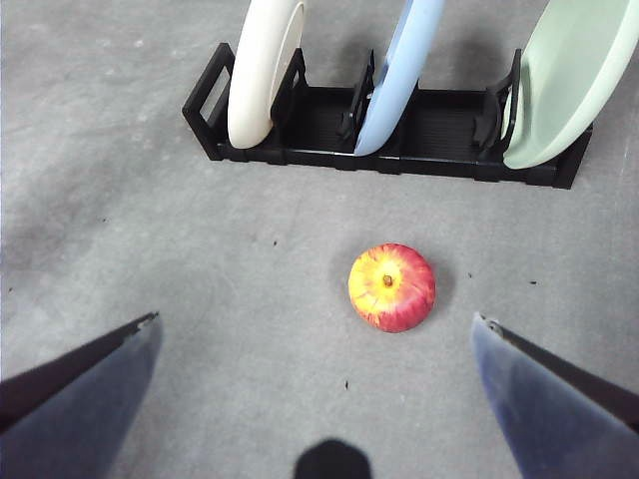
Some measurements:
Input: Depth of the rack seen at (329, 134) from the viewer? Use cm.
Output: 53.1 cm
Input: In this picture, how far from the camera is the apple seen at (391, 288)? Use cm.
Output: 35.6 cm
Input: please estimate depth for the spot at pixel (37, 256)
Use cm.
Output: 51.7 cm
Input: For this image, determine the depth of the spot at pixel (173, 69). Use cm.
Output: 66.5 cm
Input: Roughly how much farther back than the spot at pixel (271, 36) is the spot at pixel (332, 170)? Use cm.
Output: 12.7 cm
